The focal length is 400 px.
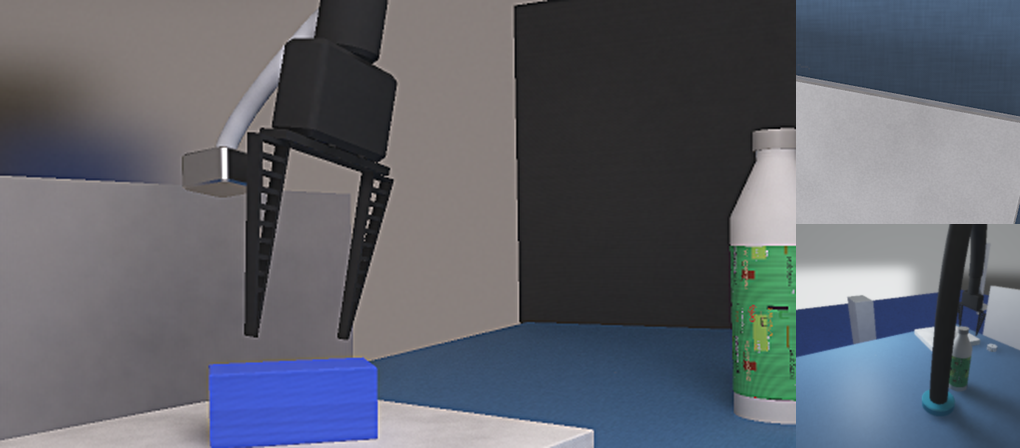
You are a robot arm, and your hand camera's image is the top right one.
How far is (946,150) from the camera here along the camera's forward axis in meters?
0.133

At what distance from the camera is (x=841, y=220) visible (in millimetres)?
135

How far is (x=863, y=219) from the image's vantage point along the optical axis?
0.135 meters

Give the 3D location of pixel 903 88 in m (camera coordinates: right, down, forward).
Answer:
(-0.002, -0.009, 0.156)

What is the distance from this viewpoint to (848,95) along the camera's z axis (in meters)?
0.131

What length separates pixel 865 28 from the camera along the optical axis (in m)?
0.154

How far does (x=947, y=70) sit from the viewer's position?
15.5 centimetres

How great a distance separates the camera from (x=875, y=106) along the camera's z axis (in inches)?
5.18

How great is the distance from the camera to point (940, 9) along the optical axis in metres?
0.153

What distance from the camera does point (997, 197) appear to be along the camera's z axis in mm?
134
